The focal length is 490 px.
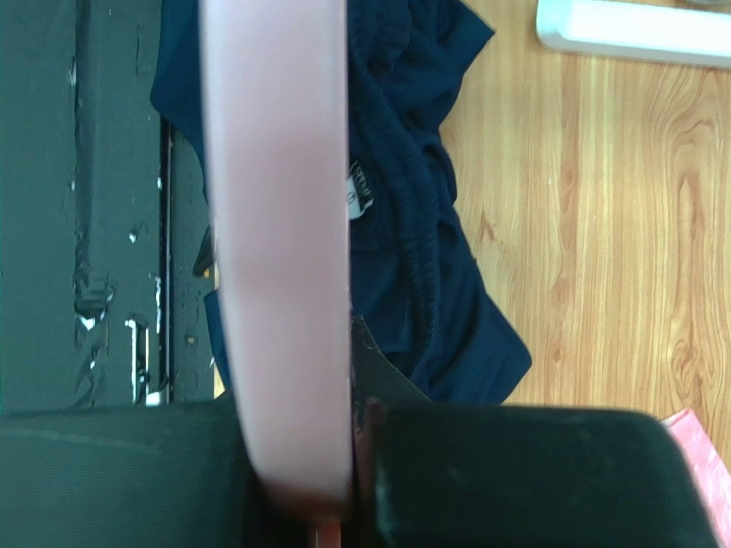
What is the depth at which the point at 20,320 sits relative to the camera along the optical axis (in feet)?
1.109

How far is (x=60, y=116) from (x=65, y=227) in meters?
0.080

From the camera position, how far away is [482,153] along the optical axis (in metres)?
0.373

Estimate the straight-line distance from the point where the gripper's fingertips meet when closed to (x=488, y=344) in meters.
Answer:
0.217

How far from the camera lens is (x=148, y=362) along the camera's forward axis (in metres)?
0.354

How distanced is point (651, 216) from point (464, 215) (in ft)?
0.477

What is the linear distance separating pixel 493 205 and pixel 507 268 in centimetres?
4.8

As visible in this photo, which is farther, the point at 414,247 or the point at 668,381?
the point at 668,381

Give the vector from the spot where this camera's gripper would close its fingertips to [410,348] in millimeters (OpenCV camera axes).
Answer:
(39, 32, 171)

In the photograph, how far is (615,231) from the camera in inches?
15.14

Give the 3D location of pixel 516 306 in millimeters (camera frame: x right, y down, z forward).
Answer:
(114, 24, 379)

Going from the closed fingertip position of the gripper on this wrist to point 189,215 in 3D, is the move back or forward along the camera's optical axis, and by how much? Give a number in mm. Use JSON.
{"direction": "forward", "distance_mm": 211}

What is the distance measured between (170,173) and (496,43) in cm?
26.1

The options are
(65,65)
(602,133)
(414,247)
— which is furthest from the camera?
(602,133)

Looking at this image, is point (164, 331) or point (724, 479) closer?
point (164, 331)

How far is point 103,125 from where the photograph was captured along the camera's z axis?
342mm

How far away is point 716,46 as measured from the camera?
14.40 inches

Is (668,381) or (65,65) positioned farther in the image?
(668,381)

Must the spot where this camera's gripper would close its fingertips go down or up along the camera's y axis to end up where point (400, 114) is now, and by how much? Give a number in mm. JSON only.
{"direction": "up", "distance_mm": 121}

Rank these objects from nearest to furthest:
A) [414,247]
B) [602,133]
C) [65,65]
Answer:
[414,247], [65,65], [602,133]

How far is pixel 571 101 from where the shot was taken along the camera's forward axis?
37.8 centimetres

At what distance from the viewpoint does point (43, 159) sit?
0.336 m

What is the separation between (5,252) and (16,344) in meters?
0.067

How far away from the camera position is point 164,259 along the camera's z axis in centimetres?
35.6

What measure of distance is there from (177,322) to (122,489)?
354 mm

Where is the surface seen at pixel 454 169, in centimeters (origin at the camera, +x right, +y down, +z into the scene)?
(6.6, -7.8, 37.1)

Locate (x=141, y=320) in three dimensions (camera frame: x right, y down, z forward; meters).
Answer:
(-0.166, 0.034, 0.351)
